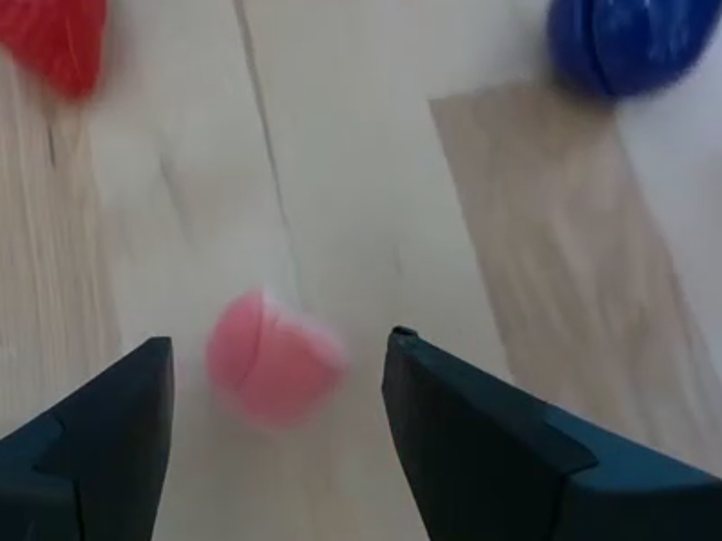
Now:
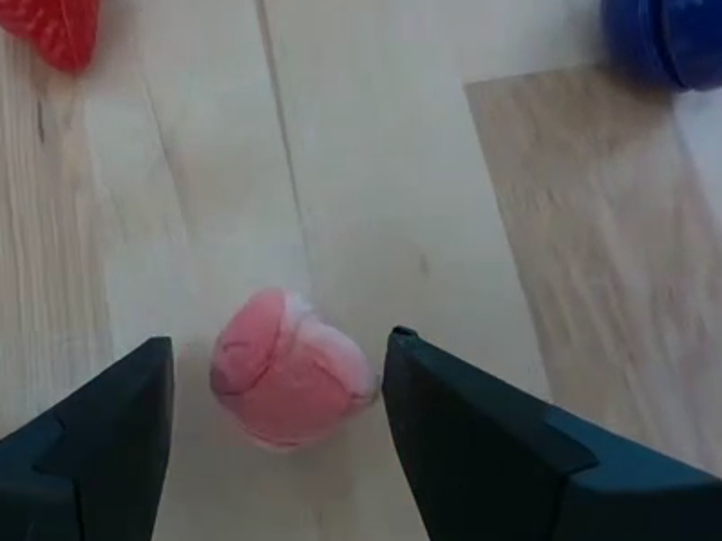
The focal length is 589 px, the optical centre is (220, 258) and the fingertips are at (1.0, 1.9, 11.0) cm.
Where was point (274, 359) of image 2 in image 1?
[263, 346]
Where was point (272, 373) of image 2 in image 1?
[262, 358]
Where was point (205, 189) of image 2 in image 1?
[199, 200]
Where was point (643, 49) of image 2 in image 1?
[581, 67]
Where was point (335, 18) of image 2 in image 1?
[313, 45]
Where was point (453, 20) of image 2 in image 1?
[416, 43]
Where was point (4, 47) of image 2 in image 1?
[17, 81]
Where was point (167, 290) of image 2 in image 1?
[167, 290]
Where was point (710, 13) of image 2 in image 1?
[635, 35]
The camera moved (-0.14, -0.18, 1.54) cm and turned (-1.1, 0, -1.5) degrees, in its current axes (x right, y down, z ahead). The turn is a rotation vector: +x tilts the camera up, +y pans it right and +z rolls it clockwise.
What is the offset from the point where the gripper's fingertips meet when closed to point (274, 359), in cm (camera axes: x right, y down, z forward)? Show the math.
Match in image 1: (263, 346)
Lens distortion: small
With the camera's turn undone = (263, 346) rotated by (1.1, 0, 1.5) degrees = (261, 336)
Parallax in y = 336 - 359 = -23 px
Pixels from centre = 336 - 258 = 78 px
Depth = (focal length * move down - pixels from centre * move ahead) / parallax = (589 * (-0.18) - 78 * 1.54) / (-23) = (-106.02 - 120.12) / (-23) = -226.14 / (-23) = 9.8 cm
Right of the camera = (x - centre x) * depth / focal length = (274 - 220) * 9.8 / 589 = 0.9 cm
Down from the camera = (y - centre y) * depth / focal length = (359 - 258) * 9.8 / 589 = 1.7 cm
From the fingertips = (right, down, depth) - fingertips = (0.9, 1.7, 9.8) - (1.0, 1.9, 11.0) = (-0.1, -0.2, -1.2) cm
If I closed now, would that point be between the fingertips? yes
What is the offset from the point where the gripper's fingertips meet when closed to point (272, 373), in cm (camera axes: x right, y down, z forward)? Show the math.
Match in image 1: (262, 358)
Lens distortion: small
With the camera's turn undone = (262, 358) rotated by (1.1, 0, 1.5) degrees = (259, 347)
Parallax in y = 347 - 373 = -26 px
Pixels from centre = 347 - 258 = 89 px
Depth = (focal length * move down - pixels from centre * move ahead) / parallax = (589 * (-0.18) - 89 * 1.54) / (-26) = (-106.02 - 137.06) / (-26) = -243.08 / (-26) = 9.3 cm
Right of the camera = (x - centre x) * depth / focal length = (272 - 220) * 9.3 / 589 = 0.8 cm
Down from the camera = (y - centre y) * depth / focal length = (373 - 258) * 9.3 / 589 = 1.8 cm
From the fingertips = (right, down, depth) - fingertips = (0.8, 1.8, 9.3) - (1.0, 1.9, 11.0) = (-0.2, -0.1, -1.7) cm
If I closed now, would that point be between the fingertips? yes
